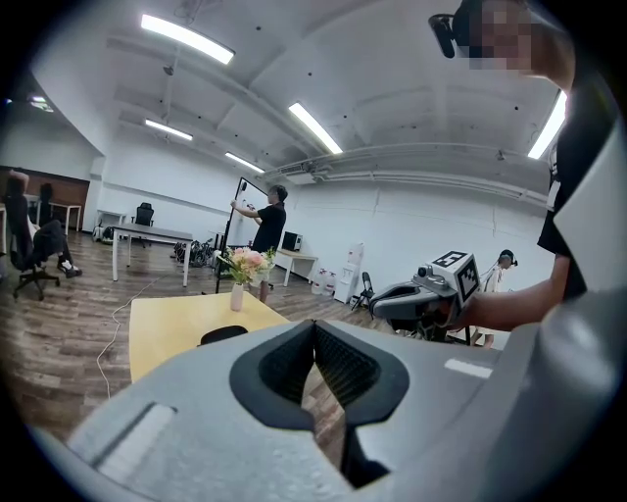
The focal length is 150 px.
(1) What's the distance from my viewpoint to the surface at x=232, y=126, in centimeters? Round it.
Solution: Approximately 298 centimeters.
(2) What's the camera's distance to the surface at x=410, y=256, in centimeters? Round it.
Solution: 272 centimeters from the camera.
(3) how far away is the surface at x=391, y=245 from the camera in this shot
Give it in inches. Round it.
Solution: About 117 inches.
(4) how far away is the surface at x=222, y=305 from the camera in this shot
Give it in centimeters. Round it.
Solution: Around 64 centimeters.
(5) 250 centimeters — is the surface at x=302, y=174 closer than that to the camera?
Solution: Nope
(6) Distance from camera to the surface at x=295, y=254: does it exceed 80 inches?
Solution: Yep
